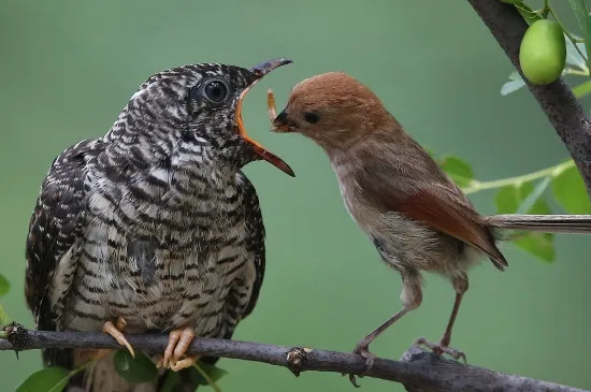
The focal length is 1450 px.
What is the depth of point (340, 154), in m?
0.542
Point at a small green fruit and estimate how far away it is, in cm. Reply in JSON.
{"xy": [543, 52], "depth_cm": 40.2}
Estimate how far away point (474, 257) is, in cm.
52.9
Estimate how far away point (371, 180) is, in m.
0.524
